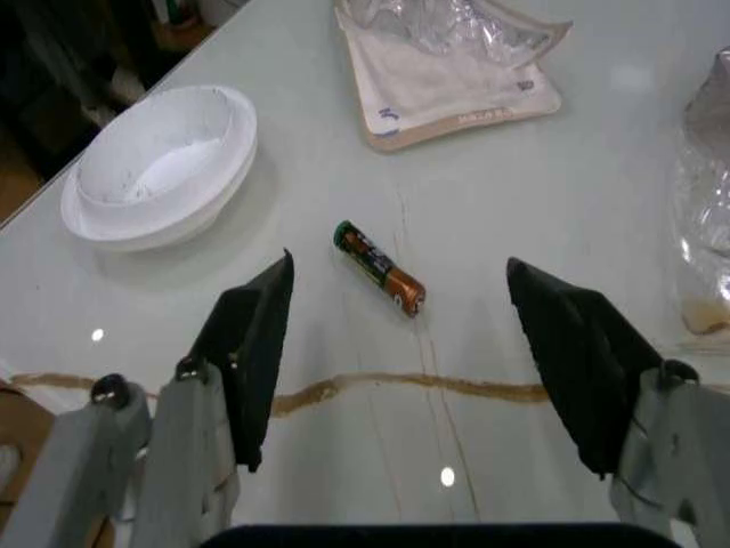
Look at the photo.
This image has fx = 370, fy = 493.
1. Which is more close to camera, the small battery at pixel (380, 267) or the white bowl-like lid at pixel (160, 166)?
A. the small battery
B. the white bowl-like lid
A
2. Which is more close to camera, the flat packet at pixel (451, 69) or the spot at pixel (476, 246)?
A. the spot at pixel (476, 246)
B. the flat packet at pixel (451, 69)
A
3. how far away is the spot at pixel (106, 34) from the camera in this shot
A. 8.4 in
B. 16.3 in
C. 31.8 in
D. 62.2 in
D
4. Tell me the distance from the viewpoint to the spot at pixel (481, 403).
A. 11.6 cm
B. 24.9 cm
A
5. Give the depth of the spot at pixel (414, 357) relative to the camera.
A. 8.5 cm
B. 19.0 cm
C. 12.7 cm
C
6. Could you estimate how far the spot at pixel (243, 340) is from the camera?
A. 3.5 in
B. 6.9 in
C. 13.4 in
A
